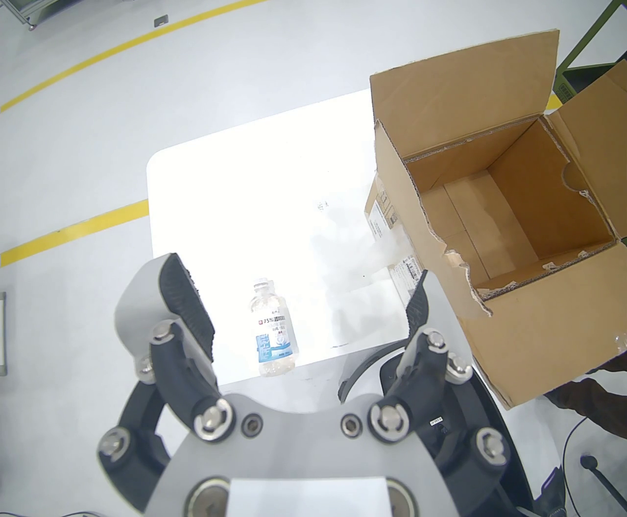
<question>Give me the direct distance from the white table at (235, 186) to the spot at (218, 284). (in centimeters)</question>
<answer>21.1 cm.</answer>
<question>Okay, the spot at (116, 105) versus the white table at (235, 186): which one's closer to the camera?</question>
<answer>The white table at (235, 186).</answer>
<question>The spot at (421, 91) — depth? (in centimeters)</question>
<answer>28.3 cm.</answer>
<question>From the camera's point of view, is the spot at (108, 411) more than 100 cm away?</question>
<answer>No.</answer>
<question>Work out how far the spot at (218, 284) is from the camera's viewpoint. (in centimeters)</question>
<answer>47.1 cm.</answer>
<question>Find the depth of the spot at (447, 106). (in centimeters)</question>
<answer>30.0 cm.</answer>
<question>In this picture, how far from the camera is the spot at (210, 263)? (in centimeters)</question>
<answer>47.9 cm.</answer>
